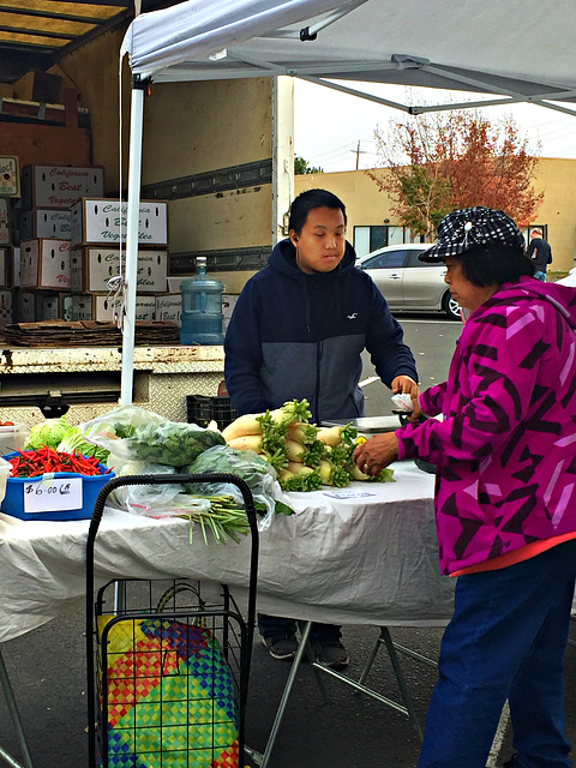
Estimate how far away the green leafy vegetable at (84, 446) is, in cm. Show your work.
Endpoints: (62, 440), (109, 454)
True size ~ 16.4 cm
Size in pixels = sqrt((109 - 62)**2 + (454 - 440)**2) = 49 px
Focal length ~ 960 px
Depth = focal length * true size / size in pixels = 960 * 16.4 / 49 = 321.3 cm
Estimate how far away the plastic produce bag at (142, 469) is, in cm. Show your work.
Endpoints: (111, 493), (178, 493)
True size ~ 20.3 cm
Size in pixels = 178 - 111 = 67 px
Depth = focal length * true size / size in pixels = 960 * 20.3 / 67 = 290.9 cm
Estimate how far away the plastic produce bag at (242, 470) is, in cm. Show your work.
Endpoints: (194, 460), (292, 512)
True size ~ 34.0 cm
Size in pixels = sqrt((292 - 194)**2 + (512 - 460)**2) = 111 px
Depth = focal length * true size / size in pixels = 960 * 34.0 / 111 = 294.1 cm
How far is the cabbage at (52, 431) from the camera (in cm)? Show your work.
Endpoints: (30, 430), (71, 430)
True size ~ 14.3 cm
Size in pixels = 71 - 30 = 41 px
Depth = focal length * true size / size in pixels = 960 * 14.3 / 41 = 334.8 cm
